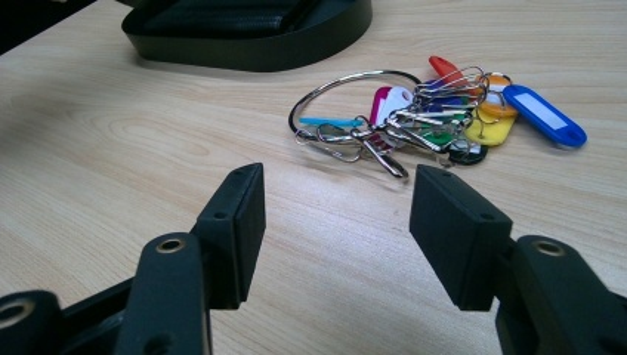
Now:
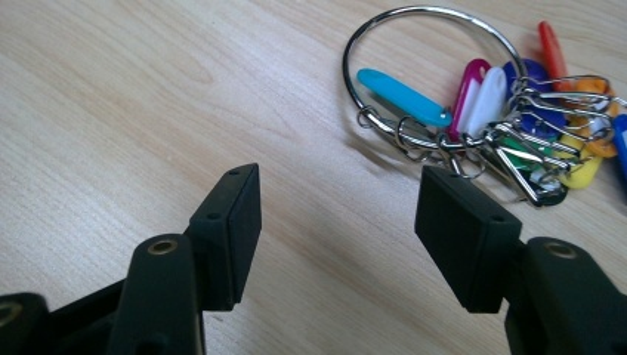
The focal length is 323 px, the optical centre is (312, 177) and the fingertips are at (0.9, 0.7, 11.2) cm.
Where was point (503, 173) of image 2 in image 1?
[420, 147]
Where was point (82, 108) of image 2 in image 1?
[128, 186]
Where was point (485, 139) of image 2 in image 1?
[387, 123]
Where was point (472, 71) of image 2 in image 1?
[380, 94]
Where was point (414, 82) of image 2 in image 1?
[347, 117]
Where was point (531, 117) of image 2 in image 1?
[430, 105]
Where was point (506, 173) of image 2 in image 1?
[422, 146]
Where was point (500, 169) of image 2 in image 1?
[415, 144]
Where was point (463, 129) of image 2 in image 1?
[374, 125]
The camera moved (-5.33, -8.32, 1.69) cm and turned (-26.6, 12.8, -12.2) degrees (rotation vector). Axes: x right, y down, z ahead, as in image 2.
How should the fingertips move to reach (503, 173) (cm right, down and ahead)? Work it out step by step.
Match in image 1: (420, 147)
Lens distortion: small
With the camera's turn undone = (420, 147) rotated by (26.6, -12.8, 12.2) degrees = (375, 3)
Shift in y = 3 - 173 = -170 px
Pixels from centre = 3 - 177 = -174 px
Depth = (focal length × move down - pixels from centre × move ahead) / shift = (323 × (-8.32) - (-174) × 1.69) / (-170) = (-2687.36 - (-294.06)) / (-170) = -2393.3 / (-170) = 14.1 cm
Right of the camera = (x - centre x) × depth / focal length = (503 - 312) × 14.1 / 323 = 8.3 cm
Down from the camera = (y - centre y) × depth / focal length = (173 - 177) × 14.1 / 323 = -0.2 cm
From the fingertips = (right, down, depth) - fingertips = (8.3, -0.2, 14.1) - (0.9, 0.7, 11.2) = (7.4, -0.9, 2.9) cm
If I closed now, would that point be between the fingertips? no
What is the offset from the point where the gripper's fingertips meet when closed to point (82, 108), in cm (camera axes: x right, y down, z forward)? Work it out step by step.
Match in image 1: (128, 186)
Lens distortion: small
With the camera's turn undone = (128, 186) rotated by (26.6, -12.8, 12.2) degrees = (-2, -54)
Shift in y = -54 - 108 = -162 px
Pixels from centre = -54 - 177 = -231 px
Depth = (focal length × move down - pixels from centre × move ahead) / shift = (323 × (-8.32) - (-231) × 1.69) / (-162) = (-2687.36 - (-390.39)) / (-162) = -2296.97 / (-162) = 14.2 cm
Right of the camera ≈ -10.3 cm
Down from the camera ≈ -3.1 cm
From the fingertips = (right, down, depth) - fingertips = (-10.3, -3.1, 14.2) - (0.9, 0.7, 11.2) = (-11.2, -3.8, 3.0) cm
If I closed now, would that point be between the fingertips? no
